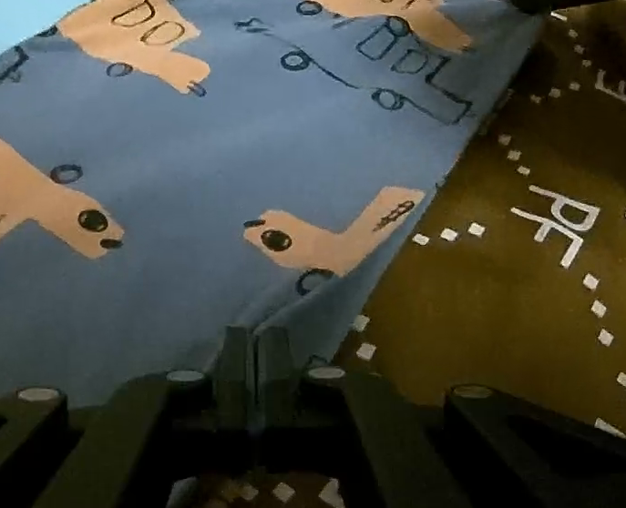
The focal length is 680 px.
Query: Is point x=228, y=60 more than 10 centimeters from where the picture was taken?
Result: Yes.
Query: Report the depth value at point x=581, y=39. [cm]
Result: 28.7 centimeters.
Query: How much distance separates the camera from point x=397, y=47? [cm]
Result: 25.8 centimeters.
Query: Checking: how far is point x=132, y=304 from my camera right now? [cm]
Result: 18.2 centimeters.
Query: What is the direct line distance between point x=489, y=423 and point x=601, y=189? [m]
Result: 0.165 meters.
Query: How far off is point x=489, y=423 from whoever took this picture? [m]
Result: 0.090 meters.
